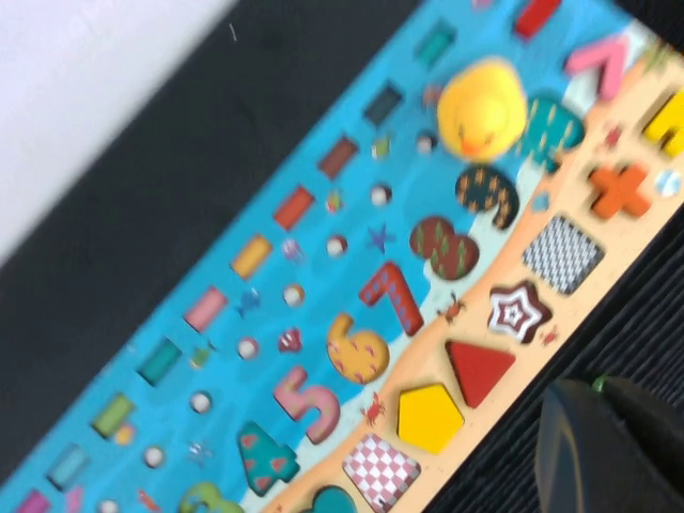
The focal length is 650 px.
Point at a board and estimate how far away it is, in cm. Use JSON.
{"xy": [321, 267], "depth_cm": 34.8}
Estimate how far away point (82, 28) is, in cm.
38.0
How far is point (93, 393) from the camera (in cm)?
34.5
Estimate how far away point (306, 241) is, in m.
0.35
